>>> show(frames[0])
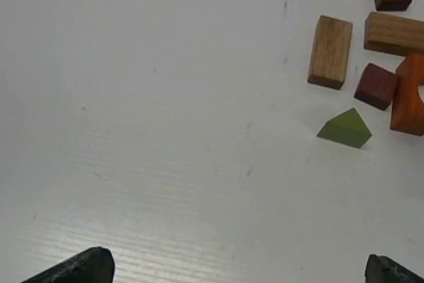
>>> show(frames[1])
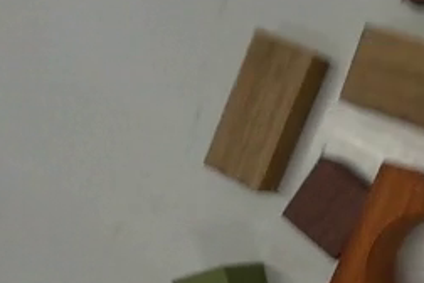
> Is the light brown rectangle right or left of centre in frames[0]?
Right.
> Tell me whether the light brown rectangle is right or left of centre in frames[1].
Right.
